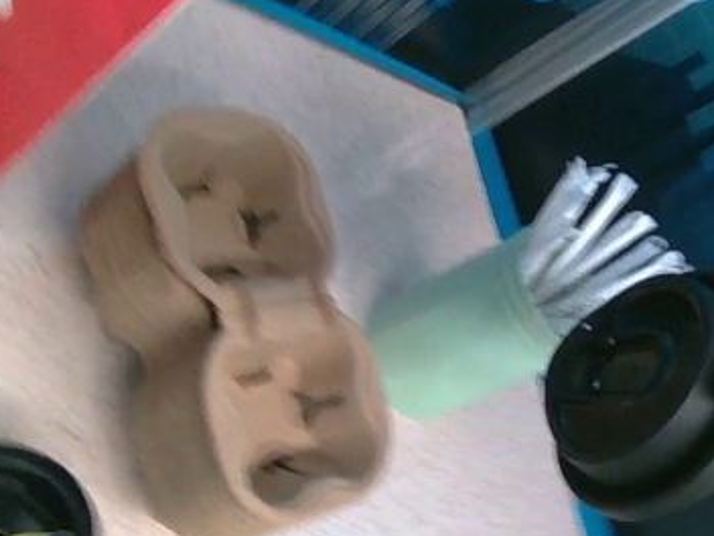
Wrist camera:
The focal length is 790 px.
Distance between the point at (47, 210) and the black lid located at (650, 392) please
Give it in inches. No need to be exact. 15 in
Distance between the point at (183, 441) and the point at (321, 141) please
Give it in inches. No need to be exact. 15 in
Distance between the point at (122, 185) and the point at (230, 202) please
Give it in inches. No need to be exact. 3 in
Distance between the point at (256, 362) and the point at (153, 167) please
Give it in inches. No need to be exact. 4 in
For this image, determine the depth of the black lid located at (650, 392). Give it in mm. 228 mm
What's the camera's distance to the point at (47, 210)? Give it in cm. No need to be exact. 48 cm
